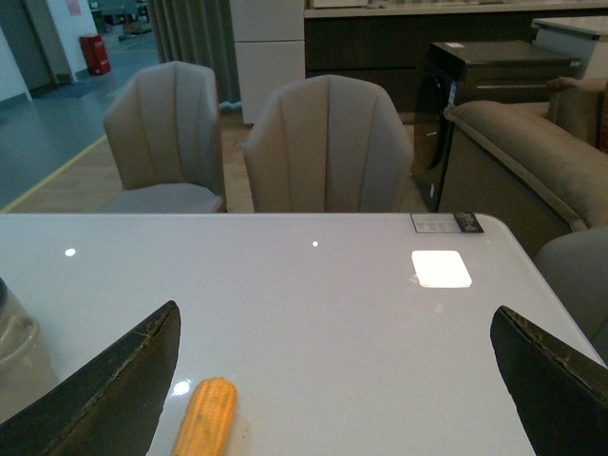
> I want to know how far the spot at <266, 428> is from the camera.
Approximately 41.6 centimeters
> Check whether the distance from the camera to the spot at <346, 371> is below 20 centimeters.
No
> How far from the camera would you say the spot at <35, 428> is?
Approximately 6.0 centimeters
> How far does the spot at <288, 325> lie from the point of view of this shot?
Approximately 56.2 centimeters
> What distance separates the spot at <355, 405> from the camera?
Approximately 44.9 centimeters
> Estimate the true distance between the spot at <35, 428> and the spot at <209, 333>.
Approximately 51.0 centimeters
